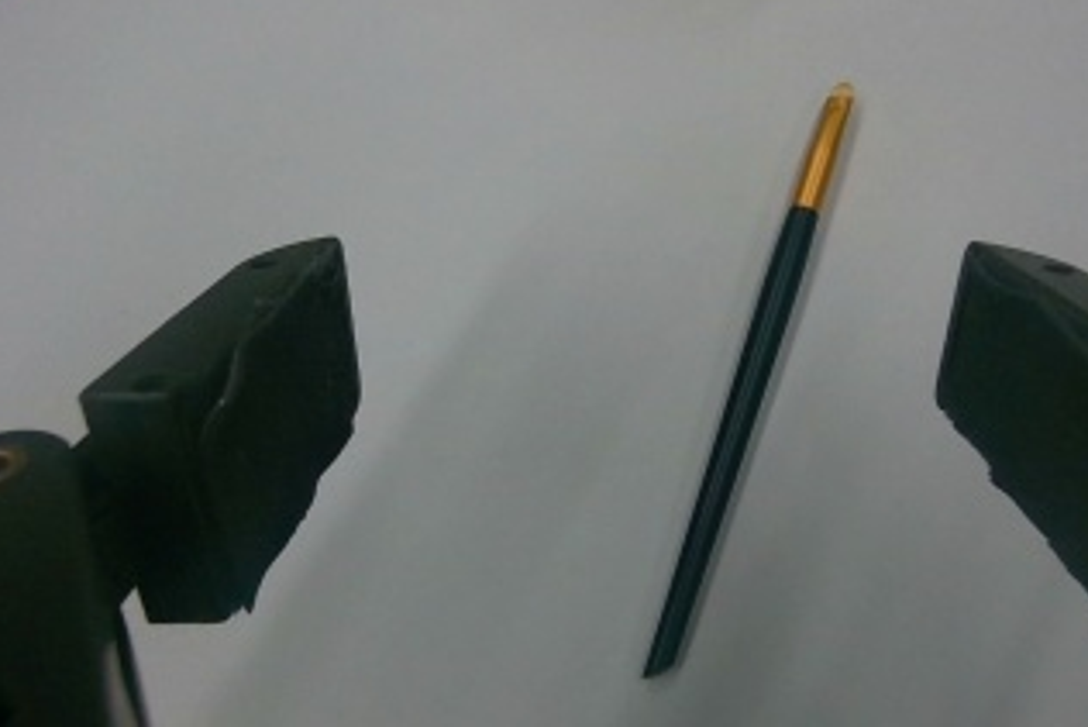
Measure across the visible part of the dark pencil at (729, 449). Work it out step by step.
Real size ≈ 14.8 cm
Edges: (657, 673), (847, 86)
Apparent size = sqrt((847 - 657)^2 + (673 - 86)^2) = 617 px
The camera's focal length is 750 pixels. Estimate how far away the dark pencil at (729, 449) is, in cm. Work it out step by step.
Depth = focal length * real size / apparent size = 750 * 14.8 / 617 = 18.0 cm
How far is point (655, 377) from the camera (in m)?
0.177
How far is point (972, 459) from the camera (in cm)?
15.5
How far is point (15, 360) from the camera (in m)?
0.222
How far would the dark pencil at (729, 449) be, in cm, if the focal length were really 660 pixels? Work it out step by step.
Depth = focal length * real size / apparent size = 660 * 14.8 / 617 = 15.8 cm
